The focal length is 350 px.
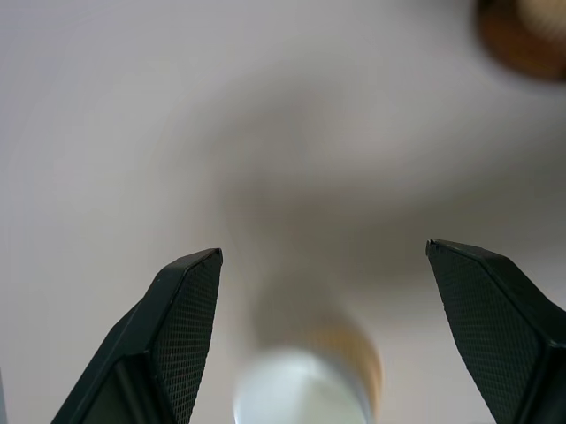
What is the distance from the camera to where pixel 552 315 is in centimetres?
6.3

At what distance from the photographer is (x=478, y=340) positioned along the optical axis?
79 millimetres

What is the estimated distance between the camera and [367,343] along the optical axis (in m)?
0.190

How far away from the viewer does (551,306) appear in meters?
0.064

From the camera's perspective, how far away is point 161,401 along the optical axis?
0.064 m

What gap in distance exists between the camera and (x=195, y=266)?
8.4cm

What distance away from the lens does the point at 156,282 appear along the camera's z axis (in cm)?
7.5

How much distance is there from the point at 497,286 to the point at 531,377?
1.7cm

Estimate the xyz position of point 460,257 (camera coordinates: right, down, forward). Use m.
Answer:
(0.044, 0.011, 0.086)

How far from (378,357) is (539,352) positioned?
0.130m

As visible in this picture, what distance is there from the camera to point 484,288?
7.5 cm

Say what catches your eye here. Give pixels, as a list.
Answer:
- cup (306, 393)

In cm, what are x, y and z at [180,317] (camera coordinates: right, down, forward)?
(-2.1, 2.1, 7.1)

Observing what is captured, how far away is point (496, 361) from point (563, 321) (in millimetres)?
17
